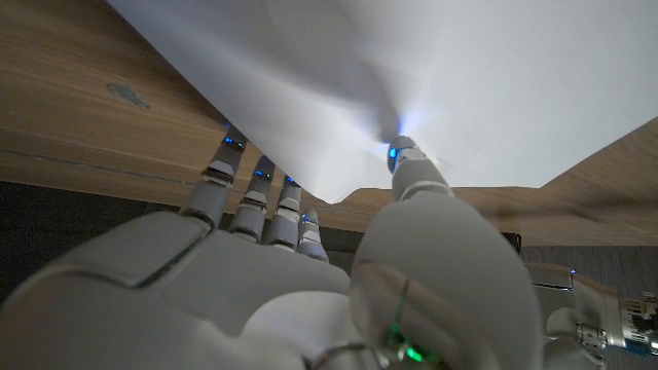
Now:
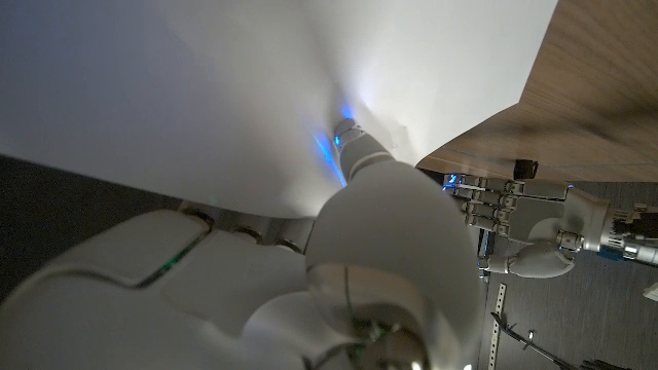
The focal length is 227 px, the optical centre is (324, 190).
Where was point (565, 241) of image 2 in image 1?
[587, 335]
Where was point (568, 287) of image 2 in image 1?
hidden
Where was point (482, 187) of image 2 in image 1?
hidden
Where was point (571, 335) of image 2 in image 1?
out of view
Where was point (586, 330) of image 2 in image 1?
out of view
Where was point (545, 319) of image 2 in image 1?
out of view
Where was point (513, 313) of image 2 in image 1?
out of view
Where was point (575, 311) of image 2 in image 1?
out of view
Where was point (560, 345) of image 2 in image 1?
out of view
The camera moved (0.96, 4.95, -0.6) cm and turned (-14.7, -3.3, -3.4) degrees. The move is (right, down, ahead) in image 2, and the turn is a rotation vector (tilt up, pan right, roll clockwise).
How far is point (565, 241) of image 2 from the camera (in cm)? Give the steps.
Same point in image 1: (587, 335)
Lens distortion: small, but non-square pixels can throw off triangulation
Depth by eye: about 30.7 cm
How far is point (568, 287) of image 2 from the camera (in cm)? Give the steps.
Same point in image 1: hidden, so can't triangulate
Depth by eye: about 147.9 cm
